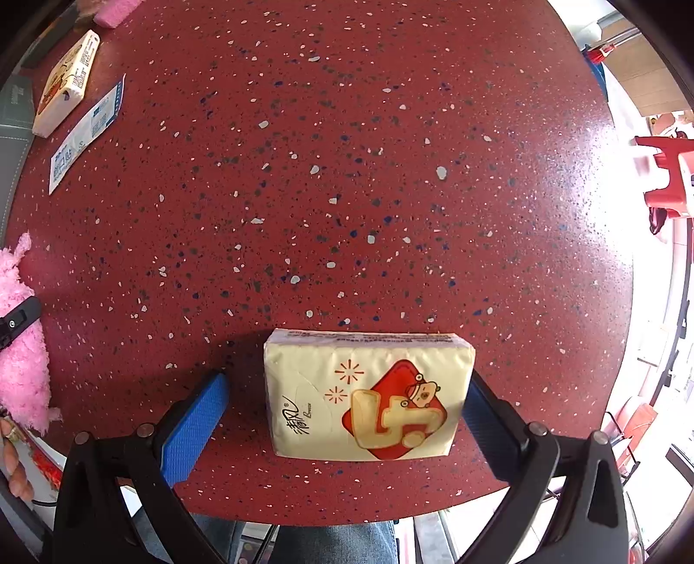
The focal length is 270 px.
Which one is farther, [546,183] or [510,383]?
[510,383]

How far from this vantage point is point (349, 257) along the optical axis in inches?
6.40

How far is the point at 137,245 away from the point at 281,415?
0.16 m

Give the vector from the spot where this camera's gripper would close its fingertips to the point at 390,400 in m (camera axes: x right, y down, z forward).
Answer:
(0.025, 0.018, 0.001)

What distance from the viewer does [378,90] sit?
0.450 feet

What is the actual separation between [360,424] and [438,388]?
0.152 feet

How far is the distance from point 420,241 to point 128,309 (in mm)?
227

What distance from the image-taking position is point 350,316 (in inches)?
6.70

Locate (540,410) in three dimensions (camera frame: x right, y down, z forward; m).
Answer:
(0.198, 0.114, 0.191)

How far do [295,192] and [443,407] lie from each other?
0.15 metres

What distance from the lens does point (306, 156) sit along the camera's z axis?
14.9 cm

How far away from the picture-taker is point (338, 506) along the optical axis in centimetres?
20.9

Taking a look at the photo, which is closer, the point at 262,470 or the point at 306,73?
the point at 306,73

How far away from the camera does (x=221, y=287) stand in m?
0.17

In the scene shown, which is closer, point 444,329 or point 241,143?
point 241,143

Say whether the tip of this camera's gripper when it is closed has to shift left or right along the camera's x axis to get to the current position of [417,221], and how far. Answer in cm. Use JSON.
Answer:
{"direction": "right", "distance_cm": 4.7}

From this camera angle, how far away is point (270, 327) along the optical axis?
171 millimetres

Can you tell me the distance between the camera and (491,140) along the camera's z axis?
14.4 centimetres

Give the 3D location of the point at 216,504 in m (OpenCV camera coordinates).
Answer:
(-0.145, 0.245, 0.216)

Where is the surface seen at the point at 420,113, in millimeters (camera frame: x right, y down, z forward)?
(53, -120, 141)

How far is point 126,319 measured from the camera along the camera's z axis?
16.8 cm

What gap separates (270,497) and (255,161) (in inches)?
11.67

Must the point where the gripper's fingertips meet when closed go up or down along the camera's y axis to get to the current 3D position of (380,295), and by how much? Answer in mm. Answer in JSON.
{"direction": "up", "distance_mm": 37}

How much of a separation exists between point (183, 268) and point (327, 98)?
0.15 meters

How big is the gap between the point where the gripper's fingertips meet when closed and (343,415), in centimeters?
2.8
